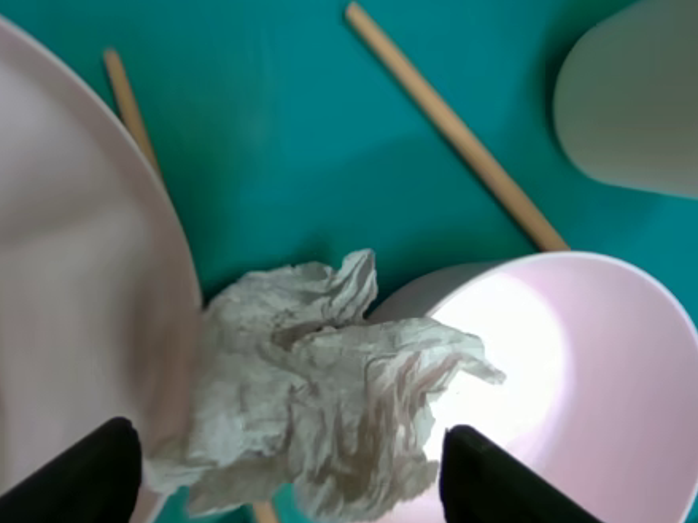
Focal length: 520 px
Input: depth of point (275, 511)
(A) 10.8 inches (B) 26.8 inches (C) 6.9 inches (D) 17.0 inches
Output: (C)
Input: From where the camera stands, is point (670, 209) or point (455, 242) closer?
(A) point (670, 209) (B) point (455, 242)
Output: (B)
Input: Compute the depth of point (655, 492) in camera coordinates.
(A) 7.0 inches (B) 1.6 inches (C) 3.3 inches
Output: (A)
Input: I want to know how far point (275, 511) is from point (455, 242).
(A) 2.1 inches (B) 4.4 inches (C) 1.0 inches
Output: (B)
Input: Q: distance between point (612, 325) and point (655, 492)?
(A) 0.5 inches (B) 4.9 inches (C) 1.0 inches (D) 2.2 inches
Output: (D)
